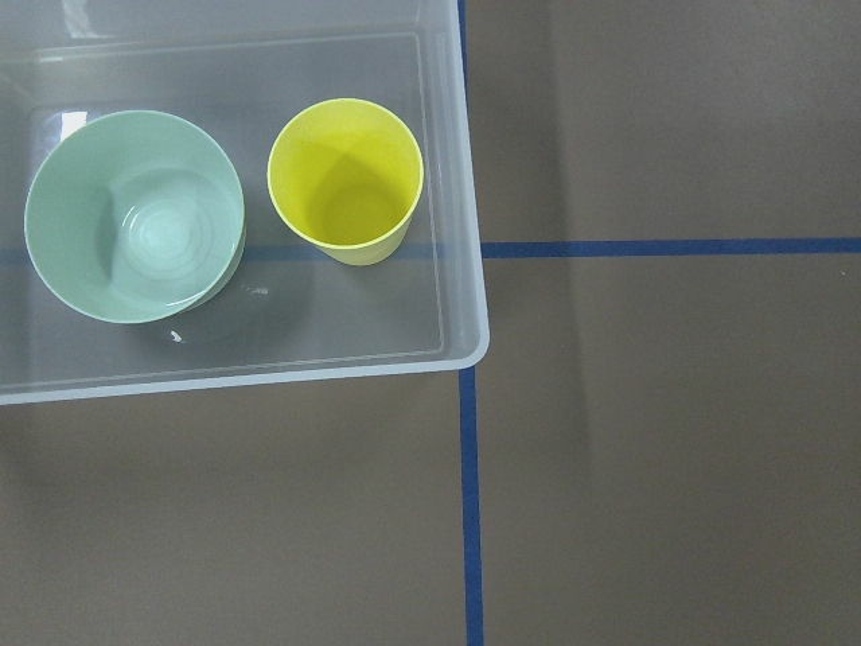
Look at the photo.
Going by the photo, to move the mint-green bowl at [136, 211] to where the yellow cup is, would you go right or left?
right
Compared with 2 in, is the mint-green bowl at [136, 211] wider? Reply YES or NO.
YES
